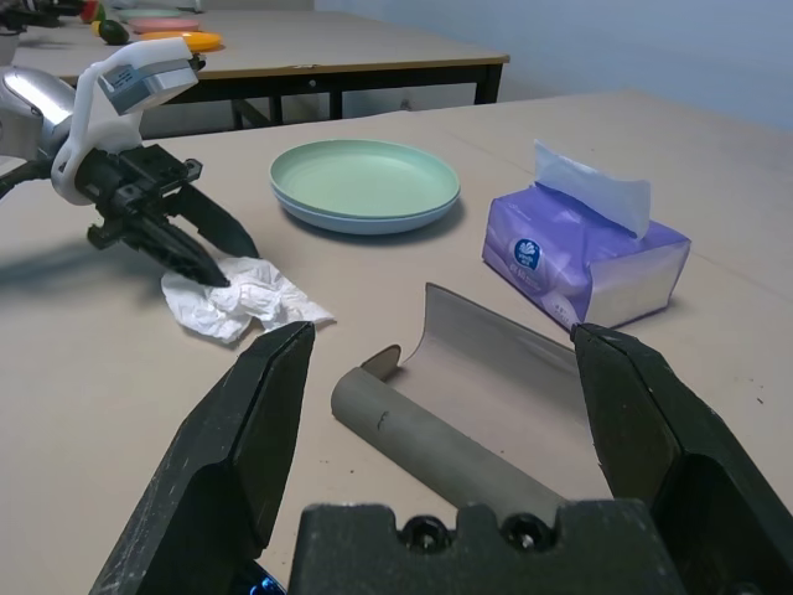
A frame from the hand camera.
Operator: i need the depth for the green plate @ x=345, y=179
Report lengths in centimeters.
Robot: ~52.3 cm
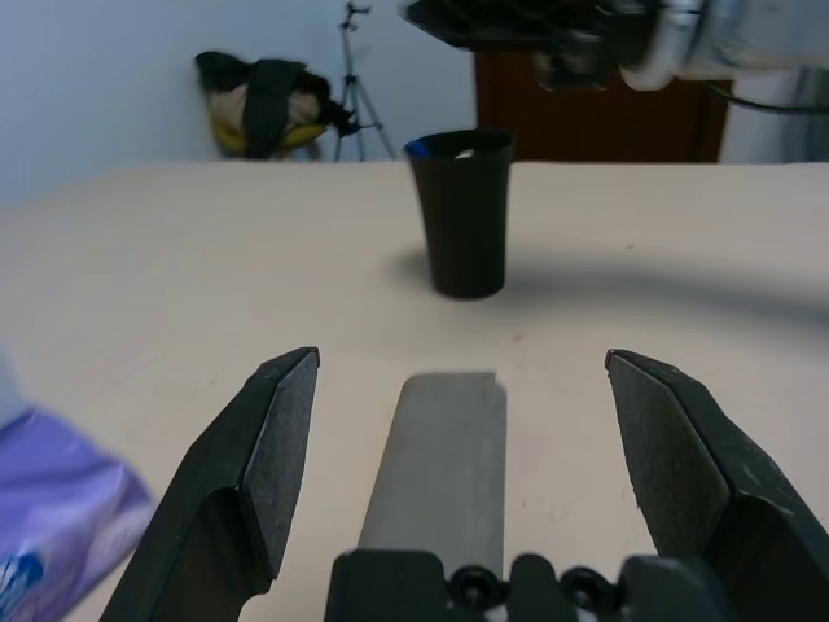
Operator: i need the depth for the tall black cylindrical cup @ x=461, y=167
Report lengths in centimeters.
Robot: ~33.2 cm
